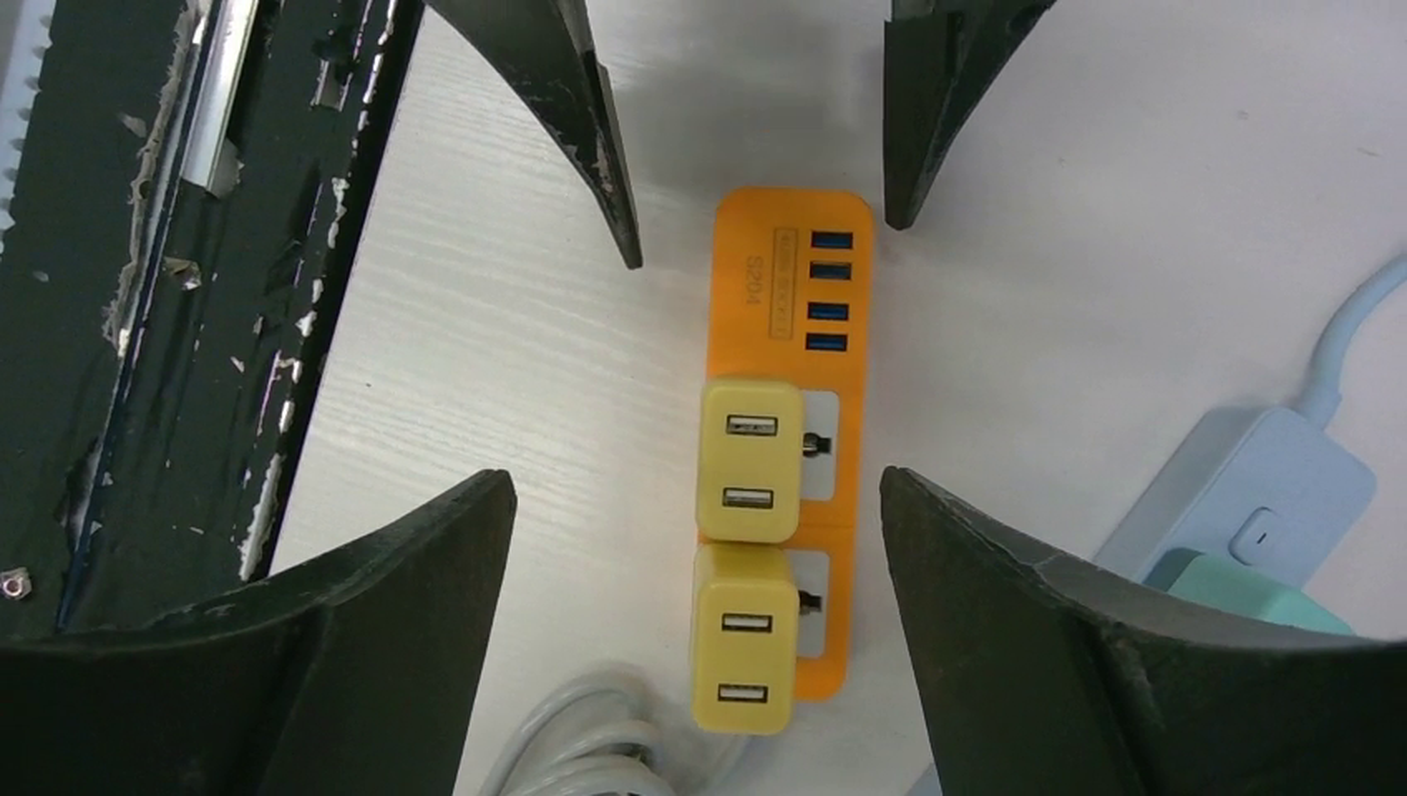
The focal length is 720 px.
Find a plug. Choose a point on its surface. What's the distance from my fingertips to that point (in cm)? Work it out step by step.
Where the fingertips would meet: pixel (692, 481), depth ≈ 15.0 cm
Plug: pixel (745, 587), depth ≈ 17.5 cm
Ahead = object depth - fingertip depth = 17.5 - 15.0 = 2.5 cm
Right of the fingertips ≈ 1.3 cm
Down from the fingertips ≈ 2.9 cm
Total distance = √(ahead² + right² + down²) = √(2.5² + 1.3² + 2.9²) = 4.0 cm
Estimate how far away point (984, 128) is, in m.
0.245
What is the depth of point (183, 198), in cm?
25.1
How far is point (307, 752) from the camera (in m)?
0.073
